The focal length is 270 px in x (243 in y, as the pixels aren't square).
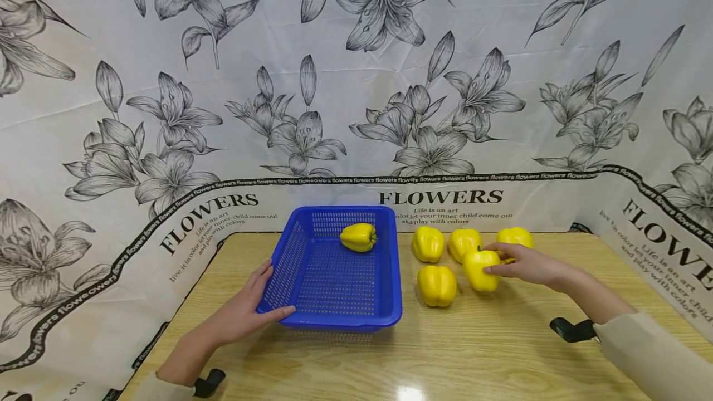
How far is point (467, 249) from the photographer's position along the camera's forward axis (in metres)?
0.613

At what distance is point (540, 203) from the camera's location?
660mm

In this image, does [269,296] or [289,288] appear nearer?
[269,296]

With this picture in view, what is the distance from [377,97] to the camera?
0.535 metres

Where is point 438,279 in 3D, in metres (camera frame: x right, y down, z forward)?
(0.182, 0.172, 0.529)

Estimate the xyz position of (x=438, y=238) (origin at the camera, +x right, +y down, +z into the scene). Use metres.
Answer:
(0.223, 0.102, 0.647)

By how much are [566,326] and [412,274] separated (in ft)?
0.912

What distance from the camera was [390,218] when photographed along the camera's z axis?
648 millimetres

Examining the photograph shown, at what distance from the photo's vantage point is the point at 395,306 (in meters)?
0.449

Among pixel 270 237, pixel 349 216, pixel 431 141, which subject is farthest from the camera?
pixel 270 237

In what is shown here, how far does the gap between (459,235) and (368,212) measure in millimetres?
229

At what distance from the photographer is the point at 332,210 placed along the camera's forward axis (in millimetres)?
724

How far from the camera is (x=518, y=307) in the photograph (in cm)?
53.7

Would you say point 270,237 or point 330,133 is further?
point 270,237

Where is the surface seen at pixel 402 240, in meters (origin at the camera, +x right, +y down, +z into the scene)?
(0.153, 0.120, 0.730)

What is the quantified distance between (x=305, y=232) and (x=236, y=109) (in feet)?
1.217

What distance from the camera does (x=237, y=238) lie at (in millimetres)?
791

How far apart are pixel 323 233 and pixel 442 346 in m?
0.406

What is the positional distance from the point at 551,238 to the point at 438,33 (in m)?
0.600

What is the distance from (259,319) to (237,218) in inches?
16.12

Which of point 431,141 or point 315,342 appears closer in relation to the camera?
point 315,342

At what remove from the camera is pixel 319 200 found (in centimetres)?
70.5

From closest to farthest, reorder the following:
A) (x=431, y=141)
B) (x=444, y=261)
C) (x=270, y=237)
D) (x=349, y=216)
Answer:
(x=431, y=141) < (x=444, y=261) < (x=349, y=216) < (x=270, y=237)
